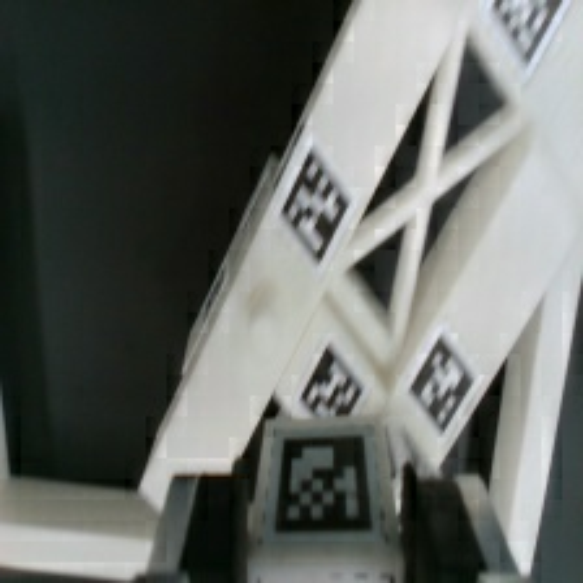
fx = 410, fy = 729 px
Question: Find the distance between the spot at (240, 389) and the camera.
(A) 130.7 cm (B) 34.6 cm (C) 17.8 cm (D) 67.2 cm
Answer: C

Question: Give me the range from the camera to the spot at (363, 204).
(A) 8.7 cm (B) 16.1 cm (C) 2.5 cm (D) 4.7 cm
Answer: B

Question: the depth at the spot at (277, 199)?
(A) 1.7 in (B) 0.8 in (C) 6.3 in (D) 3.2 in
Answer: C

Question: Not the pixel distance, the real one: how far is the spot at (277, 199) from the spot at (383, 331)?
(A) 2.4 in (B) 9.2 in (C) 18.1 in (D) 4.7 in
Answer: A

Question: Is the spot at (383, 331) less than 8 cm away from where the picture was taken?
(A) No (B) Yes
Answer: A

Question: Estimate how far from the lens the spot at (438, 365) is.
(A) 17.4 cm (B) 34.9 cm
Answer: A

